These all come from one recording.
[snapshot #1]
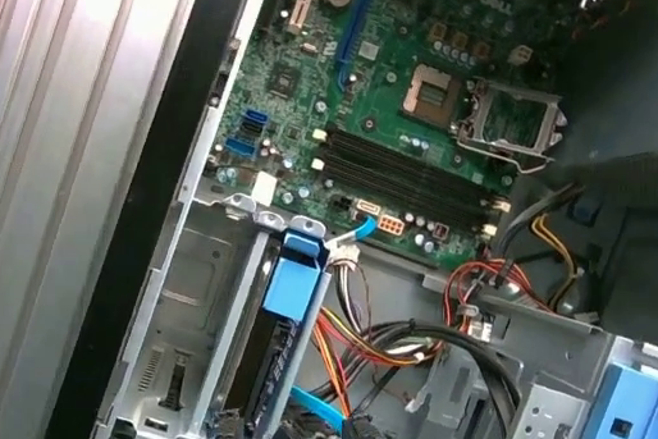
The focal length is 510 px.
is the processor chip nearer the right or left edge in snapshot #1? right
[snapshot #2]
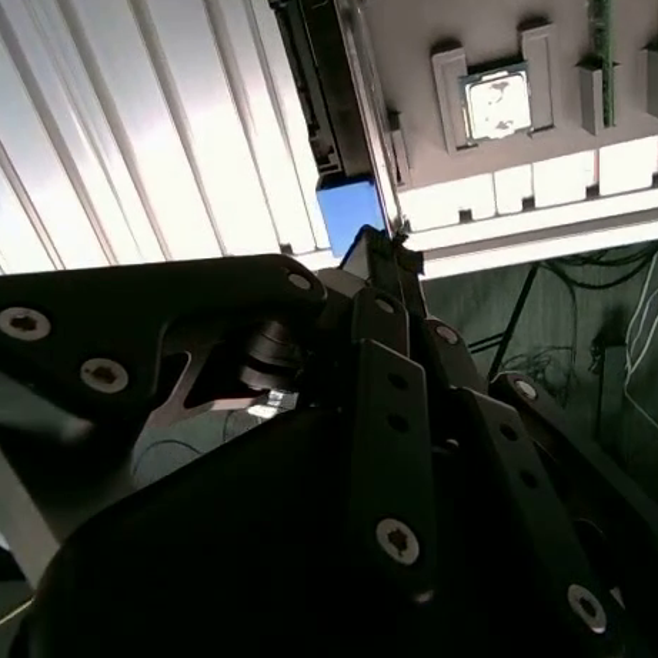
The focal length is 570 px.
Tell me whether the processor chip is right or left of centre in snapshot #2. right
